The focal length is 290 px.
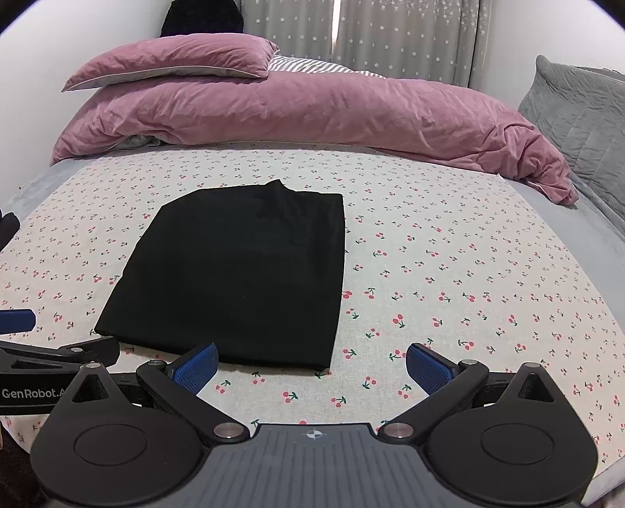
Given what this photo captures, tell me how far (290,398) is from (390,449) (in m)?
0.174

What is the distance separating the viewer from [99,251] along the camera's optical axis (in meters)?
0.323

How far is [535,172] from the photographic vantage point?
2.107 ft

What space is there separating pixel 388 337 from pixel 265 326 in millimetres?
112

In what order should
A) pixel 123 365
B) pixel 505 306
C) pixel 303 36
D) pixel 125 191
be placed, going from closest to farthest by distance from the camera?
pixel 123 365 → pixel 505 306 → pixel 125 191 → pixel 303 36

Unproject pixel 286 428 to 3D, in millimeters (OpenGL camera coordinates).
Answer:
(-6, -34, -57)

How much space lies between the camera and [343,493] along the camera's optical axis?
0.128ft

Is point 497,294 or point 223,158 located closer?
point 497,294

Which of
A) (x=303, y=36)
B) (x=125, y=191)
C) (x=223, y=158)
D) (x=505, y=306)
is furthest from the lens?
(x=303, y=36)

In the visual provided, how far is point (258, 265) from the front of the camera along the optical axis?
30.0cm

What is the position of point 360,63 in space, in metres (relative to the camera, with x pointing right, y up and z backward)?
(0.353, 1.621, -1.776)

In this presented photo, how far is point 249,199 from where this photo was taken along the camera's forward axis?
1.295 ft

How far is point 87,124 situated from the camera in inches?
21.73

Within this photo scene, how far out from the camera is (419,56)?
1670mm

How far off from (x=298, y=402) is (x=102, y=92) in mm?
980

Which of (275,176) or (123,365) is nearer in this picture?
(123,365)

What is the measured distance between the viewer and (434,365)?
0.322ft

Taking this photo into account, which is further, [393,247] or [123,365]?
[393,247]

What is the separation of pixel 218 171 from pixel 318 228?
29.4 centimetres

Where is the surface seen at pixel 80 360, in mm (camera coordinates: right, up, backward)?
(-91, -34, -81)

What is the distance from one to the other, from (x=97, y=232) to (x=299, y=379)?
1.274 ft

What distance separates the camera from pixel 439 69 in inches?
67.28

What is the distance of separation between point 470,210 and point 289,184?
0.343 m
